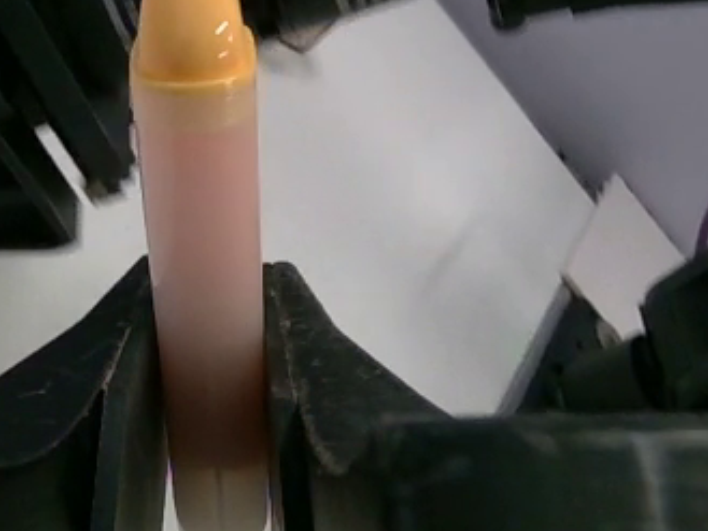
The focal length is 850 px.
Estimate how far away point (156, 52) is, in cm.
9.1
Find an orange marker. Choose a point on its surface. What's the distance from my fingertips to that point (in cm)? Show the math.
Where the fingertips would meet: at (218, 275), depth ≈ 14.9 cm
Orange marker: at (194, 44), depth ≈ 8.9 cm
Ahead = object depth - fingertip depth = 8.9 - 14.9 = -6.0 cm
Right of the fingertips ≈ 0.0 cm
Down from the fingertips ≈ -3.1 cm
Total distance = √(ahead² + right² + down²) = √((-6.0)² + 0.0² + (-3.1)²) = 6.8 cm
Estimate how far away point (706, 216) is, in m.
0.72
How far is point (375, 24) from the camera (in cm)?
61.6
